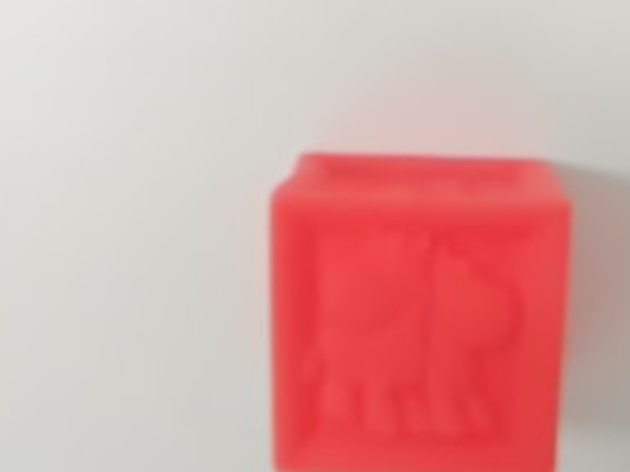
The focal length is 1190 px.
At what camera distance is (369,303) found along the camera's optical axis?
214mm

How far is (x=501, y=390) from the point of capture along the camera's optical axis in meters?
0.21

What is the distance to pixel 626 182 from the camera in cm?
25.5

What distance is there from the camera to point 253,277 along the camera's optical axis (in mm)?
267

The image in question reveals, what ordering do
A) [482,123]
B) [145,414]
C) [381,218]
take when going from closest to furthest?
[381,218], [482,123], [145,414]

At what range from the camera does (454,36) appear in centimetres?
25.3

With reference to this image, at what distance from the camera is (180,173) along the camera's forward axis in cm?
26.4

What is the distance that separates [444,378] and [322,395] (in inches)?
0.89

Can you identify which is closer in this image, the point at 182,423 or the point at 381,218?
the point at 381,218

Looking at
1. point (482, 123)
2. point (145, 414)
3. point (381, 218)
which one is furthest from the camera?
point (145, 414)

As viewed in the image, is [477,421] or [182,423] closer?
[477,421]

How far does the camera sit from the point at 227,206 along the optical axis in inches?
10.43

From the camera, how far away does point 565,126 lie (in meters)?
0.25

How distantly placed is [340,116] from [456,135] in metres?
0.03

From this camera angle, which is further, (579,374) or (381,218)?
(579,374)

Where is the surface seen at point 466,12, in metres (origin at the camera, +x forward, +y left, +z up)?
(0.252, -0.032, 0.046)

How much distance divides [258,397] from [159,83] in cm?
7.2

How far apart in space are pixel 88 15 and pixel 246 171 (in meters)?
0.04

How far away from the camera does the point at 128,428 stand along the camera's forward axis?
277 millimetres

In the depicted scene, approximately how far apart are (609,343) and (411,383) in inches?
2.64

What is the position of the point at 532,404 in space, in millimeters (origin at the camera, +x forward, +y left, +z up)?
(215, -40, -31)

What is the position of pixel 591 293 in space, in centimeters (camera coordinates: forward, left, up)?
(26.0, -6.1, -1.3)

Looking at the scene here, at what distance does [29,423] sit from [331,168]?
9.3 cm
